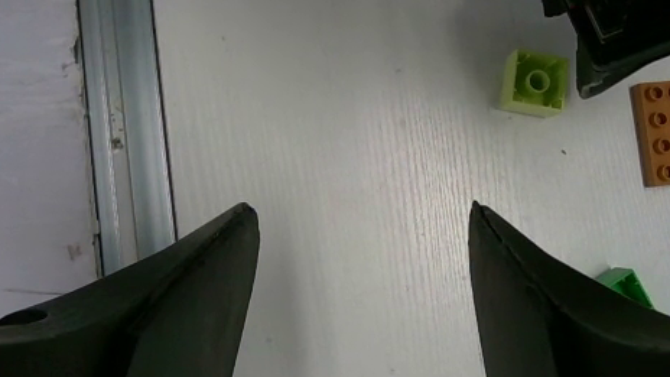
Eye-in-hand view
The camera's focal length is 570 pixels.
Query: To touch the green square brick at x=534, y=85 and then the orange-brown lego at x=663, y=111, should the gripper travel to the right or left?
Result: right
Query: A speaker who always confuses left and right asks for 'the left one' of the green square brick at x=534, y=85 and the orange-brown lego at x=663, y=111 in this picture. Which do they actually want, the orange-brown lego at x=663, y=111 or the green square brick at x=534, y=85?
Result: the orange-brown lego
